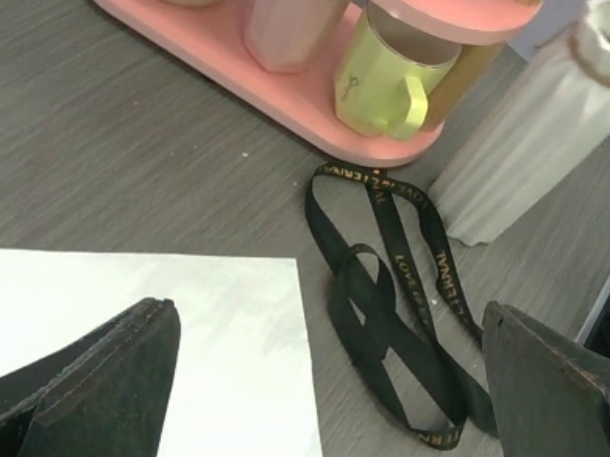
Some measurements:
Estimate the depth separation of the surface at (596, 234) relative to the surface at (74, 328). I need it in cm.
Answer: ~20.5 cm
